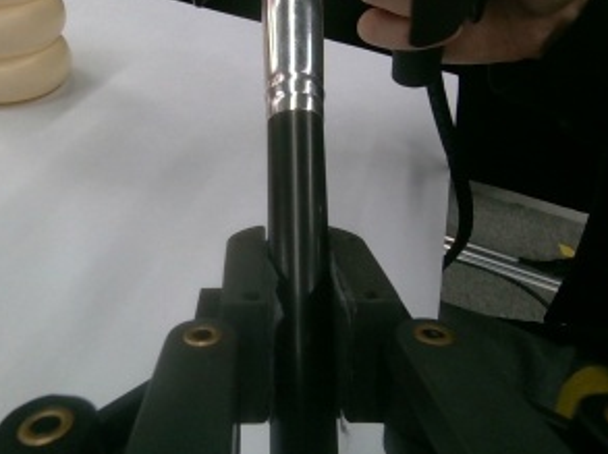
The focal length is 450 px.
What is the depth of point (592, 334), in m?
0.321
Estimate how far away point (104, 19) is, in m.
0.451
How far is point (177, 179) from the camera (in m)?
0.283
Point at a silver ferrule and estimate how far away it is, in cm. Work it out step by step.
Pixel: (283, 9)
Edge pixels: (266, 51), (322, 51)
Span in the image = 322 - 266 = 56 px
Physical span ≈ 1.1 cm
Depth = focal length · physical span / span in the image = 450 · 1.1 / 56 = 8.8 cm
